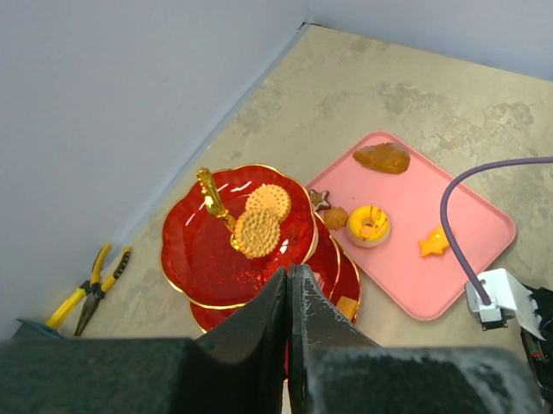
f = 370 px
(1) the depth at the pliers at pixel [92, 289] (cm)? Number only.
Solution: 63.7
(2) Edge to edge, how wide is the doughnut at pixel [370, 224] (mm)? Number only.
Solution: 68
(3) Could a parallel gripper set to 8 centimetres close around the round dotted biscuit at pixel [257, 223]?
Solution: Yes.
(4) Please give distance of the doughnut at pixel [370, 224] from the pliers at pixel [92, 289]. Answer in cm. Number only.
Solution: 48.8
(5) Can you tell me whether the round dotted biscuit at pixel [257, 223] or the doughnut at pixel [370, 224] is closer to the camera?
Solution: round dotted biscuit
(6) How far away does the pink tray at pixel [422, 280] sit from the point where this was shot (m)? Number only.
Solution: 0.553
